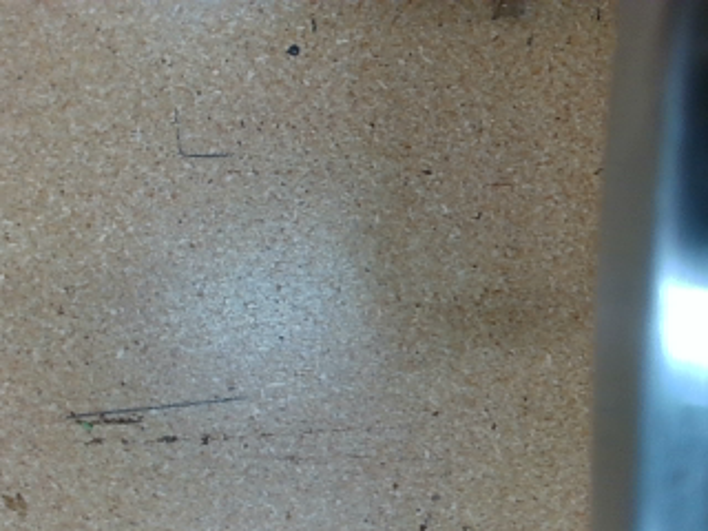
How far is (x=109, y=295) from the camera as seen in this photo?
230 mm

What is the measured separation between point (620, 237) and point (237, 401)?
5.75 inches

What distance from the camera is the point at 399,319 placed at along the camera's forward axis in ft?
0.779

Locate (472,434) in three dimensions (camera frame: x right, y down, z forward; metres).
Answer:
(0.039, 0.062, 0.244)

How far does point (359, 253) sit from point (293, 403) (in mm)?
58

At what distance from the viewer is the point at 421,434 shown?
0.243m

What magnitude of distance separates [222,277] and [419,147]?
0.081m

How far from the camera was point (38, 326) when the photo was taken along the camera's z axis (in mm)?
230

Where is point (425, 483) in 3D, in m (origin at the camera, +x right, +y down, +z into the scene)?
(0.022, 0.080, 0.246)

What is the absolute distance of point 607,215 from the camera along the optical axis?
0.237m

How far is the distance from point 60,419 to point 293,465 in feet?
0.267

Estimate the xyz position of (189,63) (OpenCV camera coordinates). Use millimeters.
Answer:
(-57, -65, 222)

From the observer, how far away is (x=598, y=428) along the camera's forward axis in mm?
247

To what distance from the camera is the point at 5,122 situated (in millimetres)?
221

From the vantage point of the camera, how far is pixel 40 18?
21.8cm

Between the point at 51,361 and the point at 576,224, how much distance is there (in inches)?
7.34

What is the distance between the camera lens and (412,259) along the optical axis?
0.235 m

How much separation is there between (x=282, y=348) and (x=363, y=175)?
66 millimetres
